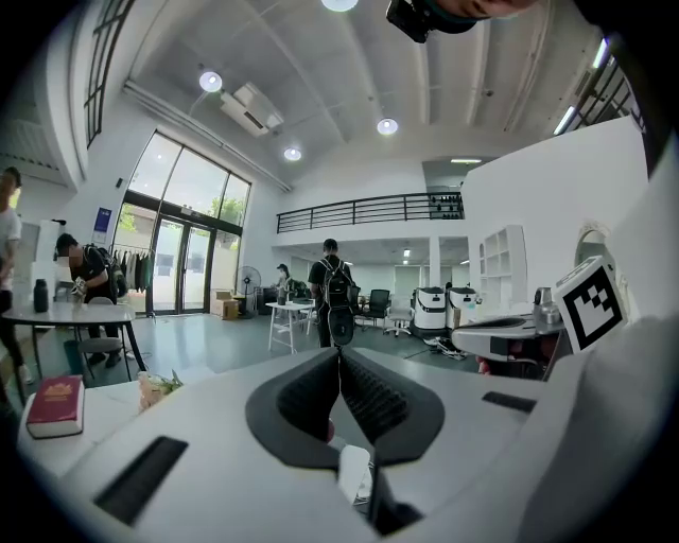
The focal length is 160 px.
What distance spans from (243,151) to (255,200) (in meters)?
1.66

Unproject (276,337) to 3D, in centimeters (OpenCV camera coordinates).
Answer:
(-121.3, 141.8, 295.4)

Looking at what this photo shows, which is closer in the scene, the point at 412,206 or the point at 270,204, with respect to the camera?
the point at 412,206

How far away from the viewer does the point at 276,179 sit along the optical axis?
517.0 centimetres

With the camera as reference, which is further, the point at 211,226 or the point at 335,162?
the point at 335,162

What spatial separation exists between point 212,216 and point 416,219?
5807 mm

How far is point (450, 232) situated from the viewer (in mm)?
3645

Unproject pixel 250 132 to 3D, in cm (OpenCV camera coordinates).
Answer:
(-246.6, -387.0, 346.9)

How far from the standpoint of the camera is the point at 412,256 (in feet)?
17.73

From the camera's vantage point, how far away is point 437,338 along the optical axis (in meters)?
2.54

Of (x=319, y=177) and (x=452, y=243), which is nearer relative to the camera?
(x=452, y=243)

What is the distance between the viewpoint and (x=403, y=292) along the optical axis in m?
5.76

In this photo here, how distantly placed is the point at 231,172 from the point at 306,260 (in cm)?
444.0

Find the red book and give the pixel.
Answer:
(55,404)

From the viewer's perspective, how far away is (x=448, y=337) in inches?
103.92

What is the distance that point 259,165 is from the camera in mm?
4438

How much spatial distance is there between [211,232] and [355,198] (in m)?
4.47

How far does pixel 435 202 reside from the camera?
4018 mm
